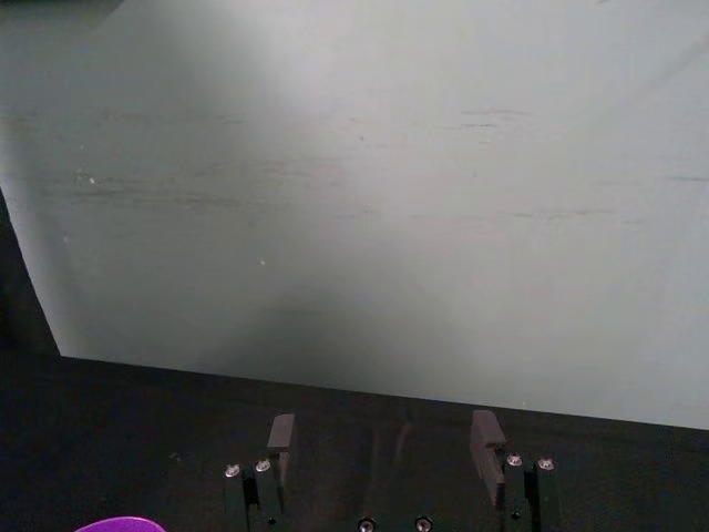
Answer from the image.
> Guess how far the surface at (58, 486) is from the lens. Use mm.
335 mm
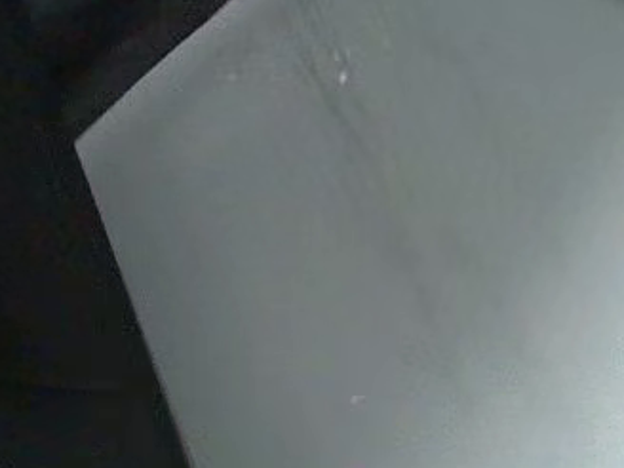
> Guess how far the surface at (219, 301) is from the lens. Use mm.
815 mm
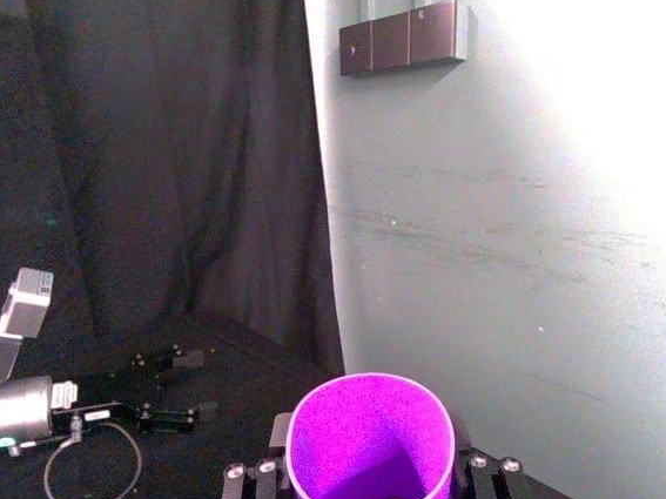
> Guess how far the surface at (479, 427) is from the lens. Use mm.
878 mm
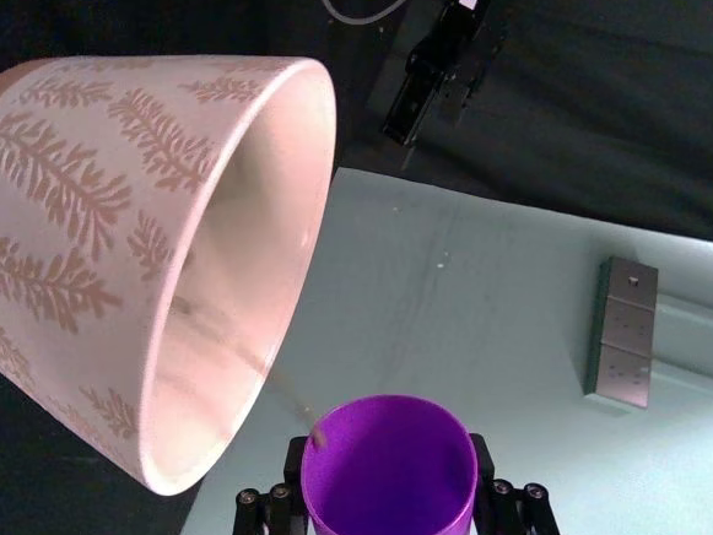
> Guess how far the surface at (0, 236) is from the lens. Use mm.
100 mm
